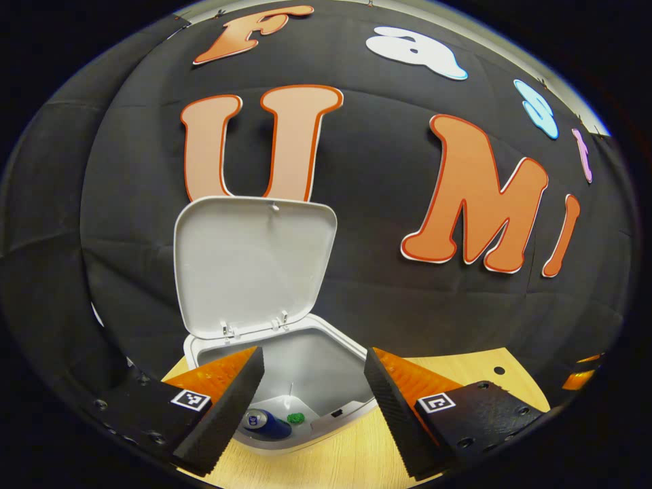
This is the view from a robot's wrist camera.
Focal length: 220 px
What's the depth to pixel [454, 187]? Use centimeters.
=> Estimated at 32.8 centimeters.
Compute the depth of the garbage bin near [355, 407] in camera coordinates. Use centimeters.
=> Around 16.4 centimeters.
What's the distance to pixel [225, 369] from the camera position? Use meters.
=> Roughly 0.097 meters.
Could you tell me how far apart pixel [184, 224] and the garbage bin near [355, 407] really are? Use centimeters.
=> Best guess: 27.1 centimeters.
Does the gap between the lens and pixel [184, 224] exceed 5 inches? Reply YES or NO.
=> YES.
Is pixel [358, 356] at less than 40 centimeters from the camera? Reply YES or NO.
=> YES.
